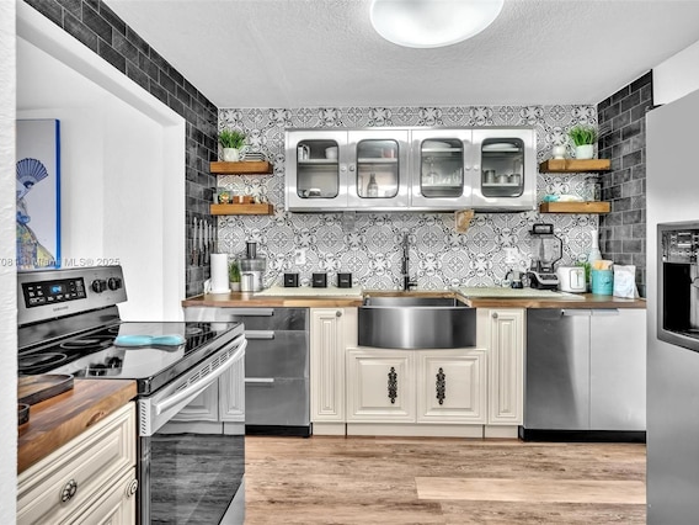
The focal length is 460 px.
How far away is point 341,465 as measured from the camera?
8.24 feet

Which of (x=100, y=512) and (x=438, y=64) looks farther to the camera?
(x=438, y=64)

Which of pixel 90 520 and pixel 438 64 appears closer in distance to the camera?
pixel 90 520

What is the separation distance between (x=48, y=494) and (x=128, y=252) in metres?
2.15

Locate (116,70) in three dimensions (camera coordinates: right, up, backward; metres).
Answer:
(-1.11, 0.91, -2.21)

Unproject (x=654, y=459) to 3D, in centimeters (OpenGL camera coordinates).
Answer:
(99, -64, -148)

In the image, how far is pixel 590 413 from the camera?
279cm

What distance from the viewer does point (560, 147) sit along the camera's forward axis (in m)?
3.37

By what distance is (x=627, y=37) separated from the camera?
240cm

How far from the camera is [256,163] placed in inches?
133

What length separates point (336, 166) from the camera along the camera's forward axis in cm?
328

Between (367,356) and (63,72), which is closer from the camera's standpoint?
(63,72)

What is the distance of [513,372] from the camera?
2854mm

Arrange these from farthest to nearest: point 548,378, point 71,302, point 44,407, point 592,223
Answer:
point 592,223
point 548,378
point 71,302
point 44,407

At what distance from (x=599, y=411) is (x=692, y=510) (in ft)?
5.36

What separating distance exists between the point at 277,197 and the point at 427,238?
121cm

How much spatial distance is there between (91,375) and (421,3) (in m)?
1.66

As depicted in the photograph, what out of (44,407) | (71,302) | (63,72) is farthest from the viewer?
(63,72)

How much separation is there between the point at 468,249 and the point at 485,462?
1575mm

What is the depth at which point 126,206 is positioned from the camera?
2782mm

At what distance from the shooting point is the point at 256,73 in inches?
114

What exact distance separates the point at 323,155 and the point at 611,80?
6.46ft

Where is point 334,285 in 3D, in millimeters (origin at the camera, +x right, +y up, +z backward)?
(-119, -177, -3582)
